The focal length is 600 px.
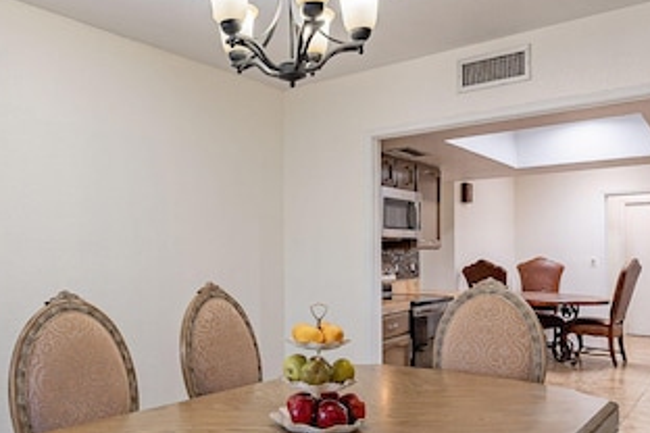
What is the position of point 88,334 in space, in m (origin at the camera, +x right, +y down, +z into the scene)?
(-0.79, 0.39, 1.89)

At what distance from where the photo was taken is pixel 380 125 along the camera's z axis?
12.9 ft

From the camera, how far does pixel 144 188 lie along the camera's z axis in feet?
11.0

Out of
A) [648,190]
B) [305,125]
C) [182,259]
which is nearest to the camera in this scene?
[182,259]

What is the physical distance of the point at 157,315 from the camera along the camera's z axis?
3402 mm

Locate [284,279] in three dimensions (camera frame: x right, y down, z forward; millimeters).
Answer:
(-311, 462, 4322)

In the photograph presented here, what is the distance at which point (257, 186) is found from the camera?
4.16m

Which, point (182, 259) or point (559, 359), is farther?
point (559, 359)

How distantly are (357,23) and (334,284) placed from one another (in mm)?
2345

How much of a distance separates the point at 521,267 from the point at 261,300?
17.3 ft

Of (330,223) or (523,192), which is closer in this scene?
(330,223)

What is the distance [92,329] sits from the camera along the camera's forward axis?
192 cm

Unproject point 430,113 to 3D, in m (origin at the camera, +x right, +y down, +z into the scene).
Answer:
(0.60, -0.60, 3.74)

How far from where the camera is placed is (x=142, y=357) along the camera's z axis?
331cm

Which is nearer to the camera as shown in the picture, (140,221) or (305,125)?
(140,221)

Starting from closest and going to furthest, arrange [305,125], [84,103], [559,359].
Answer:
[84,103] < [305,125] < [559,359]

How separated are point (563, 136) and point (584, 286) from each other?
9.63 feet

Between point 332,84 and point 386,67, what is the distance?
0.43 metres

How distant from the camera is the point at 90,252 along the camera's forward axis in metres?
3.02

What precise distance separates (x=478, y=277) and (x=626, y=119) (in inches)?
88.8

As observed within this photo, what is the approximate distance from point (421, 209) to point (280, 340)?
8.59 ft

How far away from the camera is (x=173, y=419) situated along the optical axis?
1.70m

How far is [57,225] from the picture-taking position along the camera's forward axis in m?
2.86
